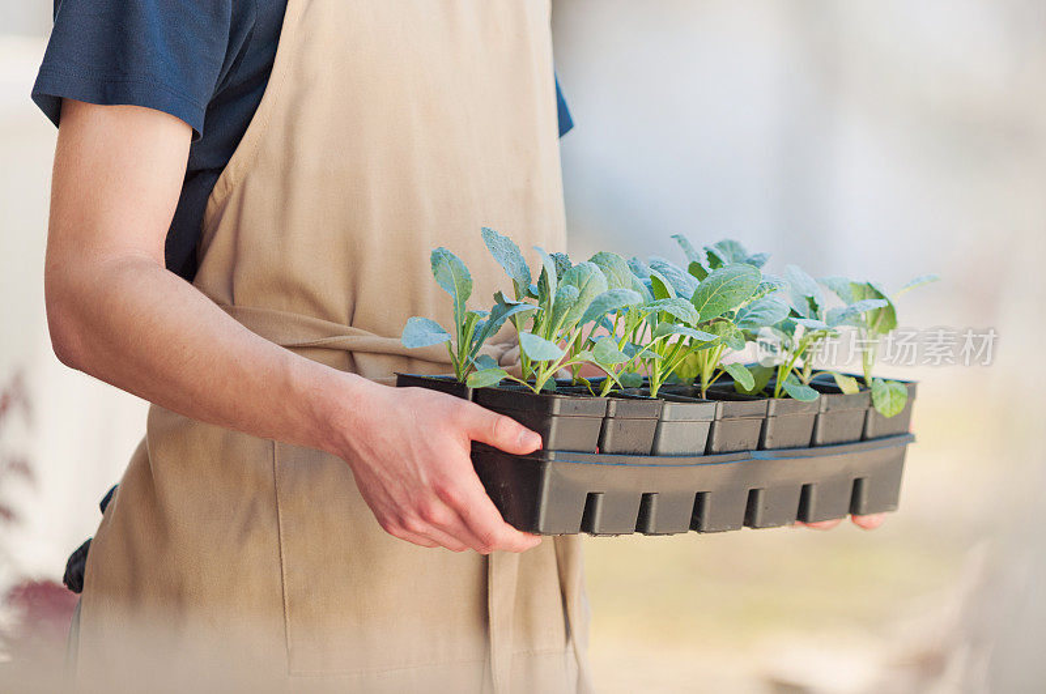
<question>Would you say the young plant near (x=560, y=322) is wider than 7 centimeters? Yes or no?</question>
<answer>Yes.</answer>
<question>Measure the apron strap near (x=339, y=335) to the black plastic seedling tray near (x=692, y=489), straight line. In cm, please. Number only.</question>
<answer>31.4</answer>
